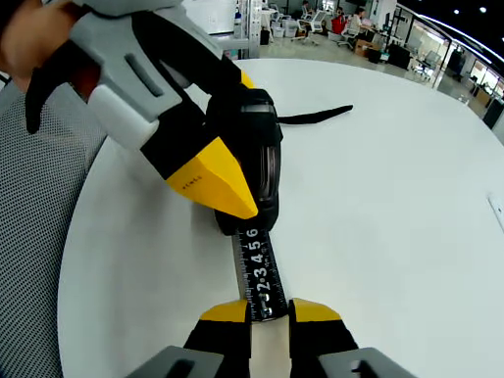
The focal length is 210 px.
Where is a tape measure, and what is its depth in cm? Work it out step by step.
Position in the image: (259, 274)
Edge pixels: (239, 279), (276, 269)
Span in pixels = √((276 − 239)² + (279 − 269)²) = 38 px
True span ≈ 2.5 cm
Distance from the camera = focal length × true span / span in pixels = 210 × 2.5 / 38 = 13.8 cm
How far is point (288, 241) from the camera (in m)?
0.154
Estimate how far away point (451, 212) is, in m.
0.182
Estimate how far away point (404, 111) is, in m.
0.313
